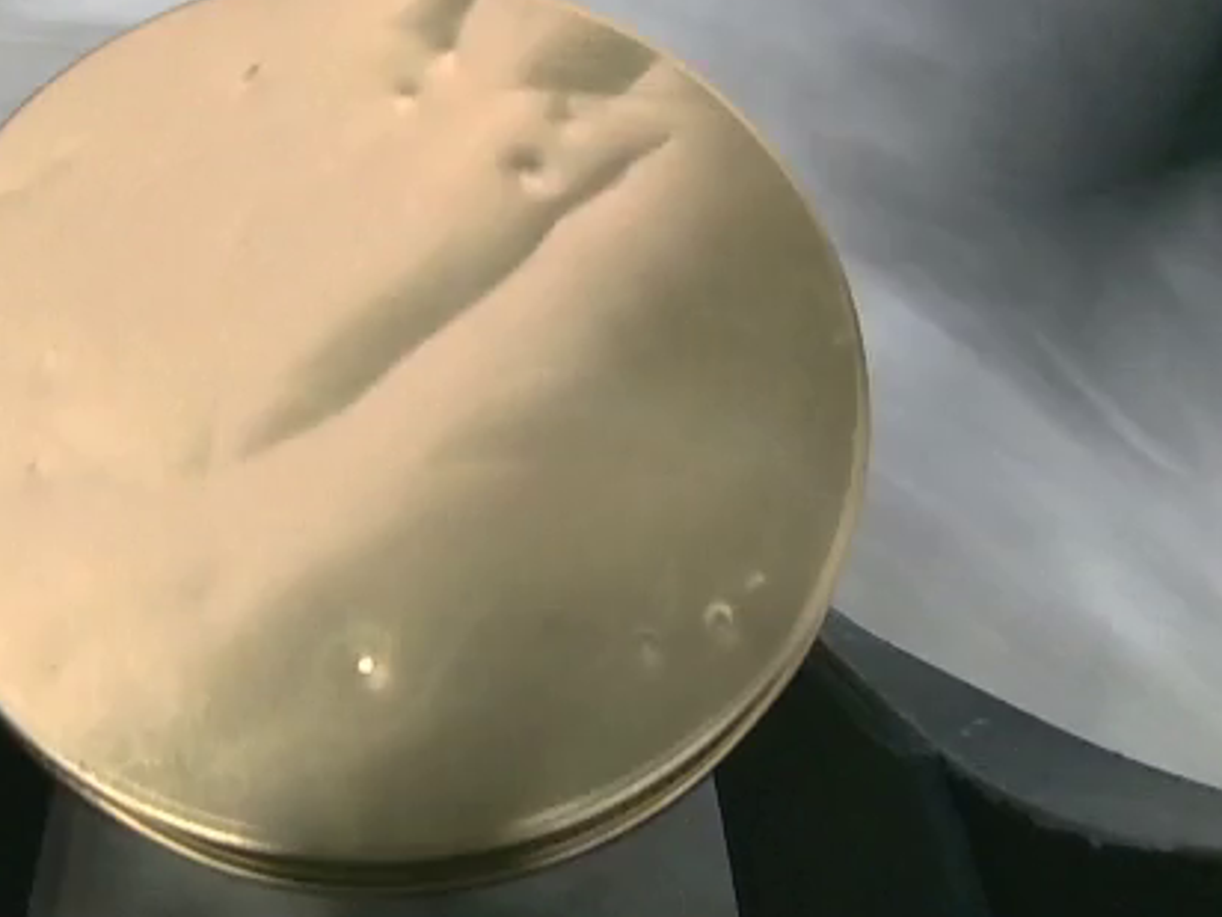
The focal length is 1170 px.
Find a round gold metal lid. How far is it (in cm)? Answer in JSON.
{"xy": [378, 422], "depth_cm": 9.1}
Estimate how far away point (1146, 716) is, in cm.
17.1
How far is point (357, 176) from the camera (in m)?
0.102
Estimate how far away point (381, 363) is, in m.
0.094
